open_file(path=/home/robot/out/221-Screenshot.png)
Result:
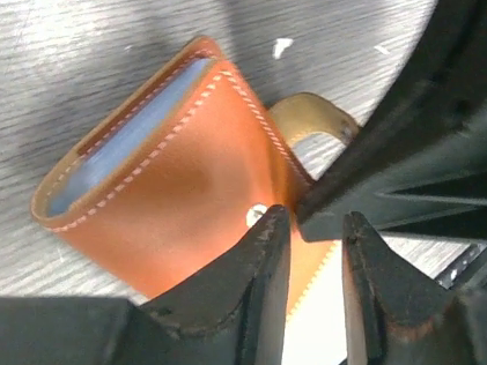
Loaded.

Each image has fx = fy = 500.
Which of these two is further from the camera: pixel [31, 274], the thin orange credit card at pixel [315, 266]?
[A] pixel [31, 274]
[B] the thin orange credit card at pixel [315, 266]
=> [B] the thin orange credit card at pixel [315, 266]
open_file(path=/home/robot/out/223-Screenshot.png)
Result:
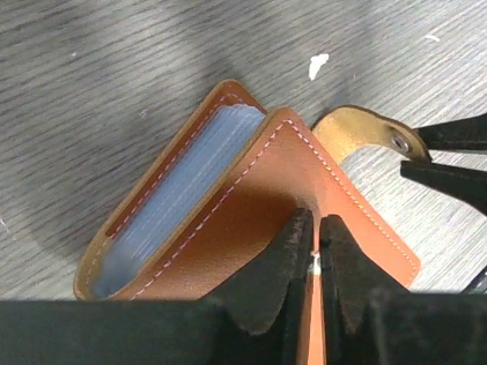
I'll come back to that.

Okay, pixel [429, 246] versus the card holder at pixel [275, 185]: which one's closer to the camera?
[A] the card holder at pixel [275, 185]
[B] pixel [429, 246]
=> [A] the card holder at pixel [275, 185]
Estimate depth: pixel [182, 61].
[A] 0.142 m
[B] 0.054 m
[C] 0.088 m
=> [A] 0.142 m
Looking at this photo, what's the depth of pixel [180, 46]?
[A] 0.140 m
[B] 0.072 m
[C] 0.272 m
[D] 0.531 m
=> [A] 0.140 m
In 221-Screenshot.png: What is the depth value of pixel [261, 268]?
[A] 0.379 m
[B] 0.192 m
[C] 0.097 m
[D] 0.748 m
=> [C] 0.097 m
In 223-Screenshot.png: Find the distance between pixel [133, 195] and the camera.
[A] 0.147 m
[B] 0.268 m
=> [A] 0.147 m
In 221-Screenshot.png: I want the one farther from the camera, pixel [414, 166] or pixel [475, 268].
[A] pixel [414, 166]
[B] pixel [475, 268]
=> [B] pixel [475, 268]
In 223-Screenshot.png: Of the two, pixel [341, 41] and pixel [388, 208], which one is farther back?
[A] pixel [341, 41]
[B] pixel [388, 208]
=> [B] pixel [388, 208]
